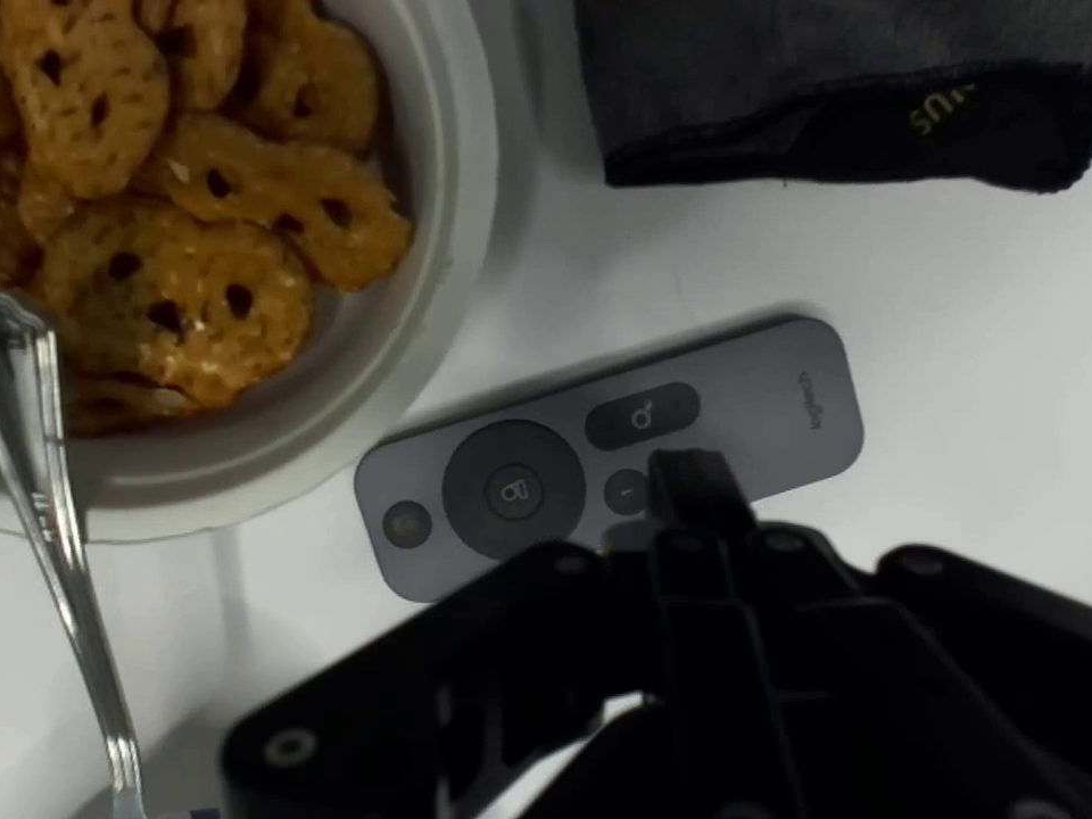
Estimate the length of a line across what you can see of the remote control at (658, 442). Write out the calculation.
Real size ~ 14.0 cm
Endpoints: (368, 533), (851, 383)
Apparent size = sqrt((851 - 368)**2 + (533 - 383)**2) = 506 px
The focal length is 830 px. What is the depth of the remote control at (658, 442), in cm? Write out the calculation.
Depth = focal length * real size / apparent size = 830 * 14.0 / 506 = 23.0 cm
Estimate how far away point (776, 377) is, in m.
0.231
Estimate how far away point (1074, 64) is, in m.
0.200
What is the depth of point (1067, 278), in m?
0.241
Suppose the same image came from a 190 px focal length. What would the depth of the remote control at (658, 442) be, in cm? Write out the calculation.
Depth = focal length * real size / apparent size = 190 * 14.0 / 506 = 5.3 cm
